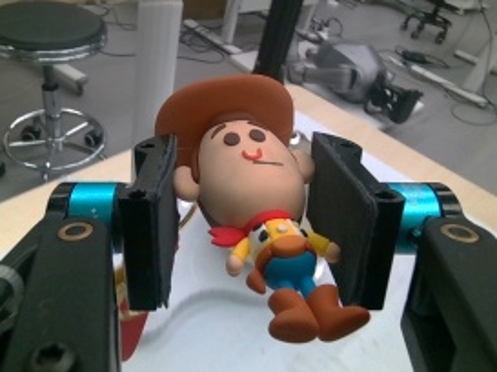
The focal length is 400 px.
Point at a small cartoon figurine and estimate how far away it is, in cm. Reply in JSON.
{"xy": [243, 175], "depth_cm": 9.8}
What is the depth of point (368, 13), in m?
3.483
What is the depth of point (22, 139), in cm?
136.1
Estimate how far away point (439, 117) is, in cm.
216.4
